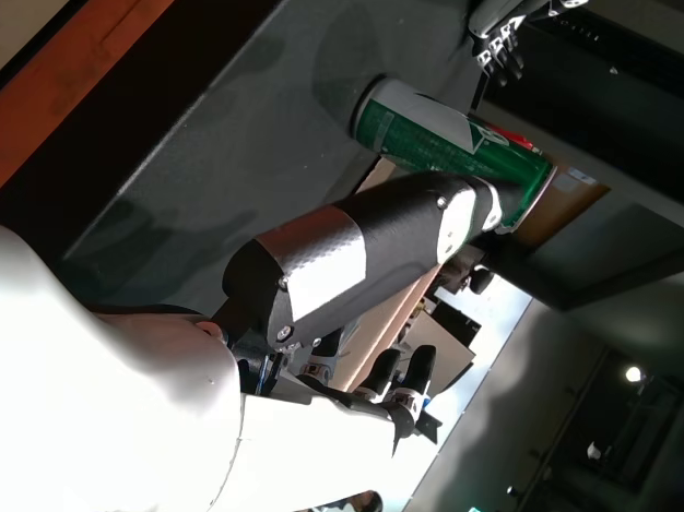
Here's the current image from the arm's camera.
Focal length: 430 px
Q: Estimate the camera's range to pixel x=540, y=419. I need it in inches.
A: Depth: 178.0 in.
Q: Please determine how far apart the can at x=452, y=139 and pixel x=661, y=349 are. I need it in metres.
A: I'd say 5.420 m.
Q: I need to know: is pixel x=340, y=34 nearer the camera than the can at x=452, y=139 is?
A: yes
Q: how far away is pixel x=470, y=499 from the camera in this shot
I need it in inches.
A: 176.7 in or so.
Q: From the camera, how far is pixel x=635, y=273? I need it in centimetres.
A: Looks like 419.9 cm.
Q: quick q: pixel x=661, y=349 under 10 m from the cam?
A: yes
